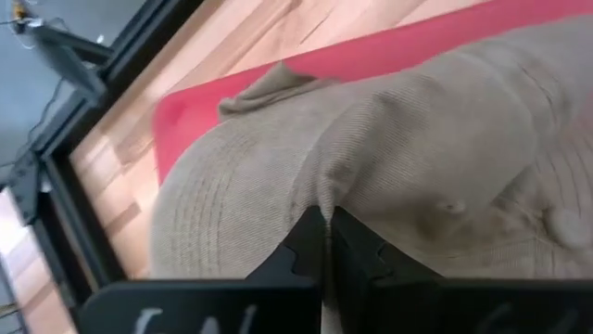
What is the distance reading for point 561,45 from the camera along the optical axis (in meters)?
0.130

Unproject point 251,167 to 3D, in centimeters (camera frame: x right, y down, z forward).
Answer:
(-2.0, -0.1, 12.8)

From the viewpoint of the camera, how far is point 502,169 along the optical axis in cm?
12.3

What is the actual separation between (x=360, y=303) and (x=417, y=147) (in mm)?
66

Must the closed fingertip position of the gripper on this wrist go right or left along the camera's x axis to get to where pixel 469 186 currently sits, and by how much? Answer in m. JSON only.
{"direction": "right", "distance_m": 0.057}

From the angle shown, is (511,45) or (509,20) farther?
(509,20)

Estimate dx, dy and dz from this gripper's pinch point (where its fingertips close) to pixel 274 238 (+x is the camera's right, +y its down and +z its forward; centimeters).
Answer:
(-1.9, 0.6, 0.2)

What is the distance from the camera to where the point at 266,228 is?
0.374ft

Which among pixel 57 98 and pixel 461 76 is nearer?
pixel 461 76

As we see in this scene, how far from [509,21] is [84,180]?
40.9 cm

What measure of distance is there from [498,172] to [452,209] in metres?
0.026

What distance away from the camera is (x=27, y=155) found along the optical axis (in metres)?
0.337

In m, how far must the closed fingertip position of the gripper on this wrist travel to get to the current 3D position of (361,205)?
0.014

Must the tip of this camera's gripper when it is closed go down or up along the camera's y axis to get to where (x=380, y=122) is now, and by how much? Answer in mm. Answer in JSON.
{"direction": "up", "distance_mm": 36}

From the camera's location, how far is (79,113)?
308 mm

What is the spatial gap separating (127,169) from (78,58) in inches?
4.63

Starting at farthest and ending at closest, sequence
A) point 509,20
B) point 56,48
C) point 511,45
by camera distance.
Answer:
point 56,48 → point 509,20 → point 511,45

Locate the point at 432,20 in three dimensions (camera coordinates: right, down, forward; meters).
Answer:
(0.091, -0.101, 0.202)

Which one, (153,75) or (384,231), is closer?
(384,231)

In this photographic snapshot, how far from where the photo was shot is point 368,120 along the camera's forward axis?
0.108 m

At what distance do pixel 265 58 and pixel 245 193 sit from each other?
0.536 ft

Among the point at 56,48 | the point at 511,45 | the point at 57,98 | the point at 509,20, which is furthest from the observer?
the point at 57,98

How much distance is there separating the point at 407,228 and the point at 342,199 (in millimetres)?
34

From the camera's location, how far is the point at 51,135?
0.324m

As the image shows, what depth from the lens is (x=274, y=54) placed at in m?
0.247

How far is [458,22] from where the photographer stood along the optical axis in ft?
0.642

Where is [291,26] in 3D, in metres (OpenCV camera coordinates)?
(-0.006, -0.116, 0.241)
